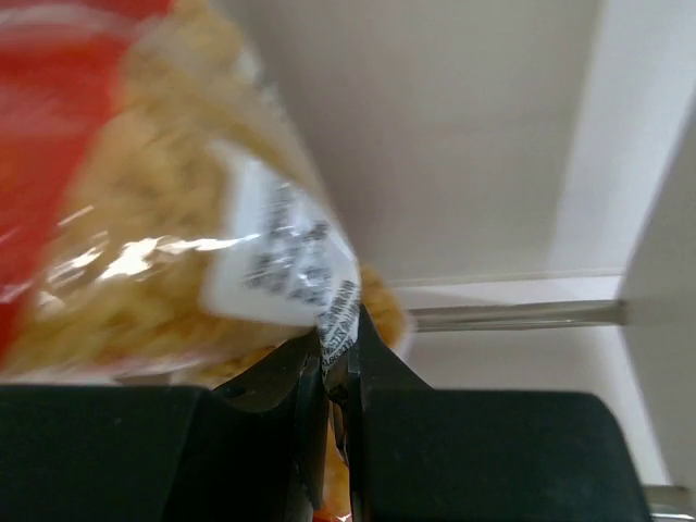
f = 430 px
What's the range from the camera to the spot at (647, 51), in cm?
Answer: 27.8 centimeters
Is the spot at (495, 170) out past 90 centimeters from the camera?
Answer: no
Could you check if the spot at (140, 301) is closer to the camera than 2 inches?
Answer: no
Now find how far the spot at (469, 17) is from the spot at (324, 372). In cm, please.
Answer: 26.6 centimeters
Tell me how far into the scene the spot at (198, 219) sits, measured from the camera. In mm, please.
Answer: 97 millimeters
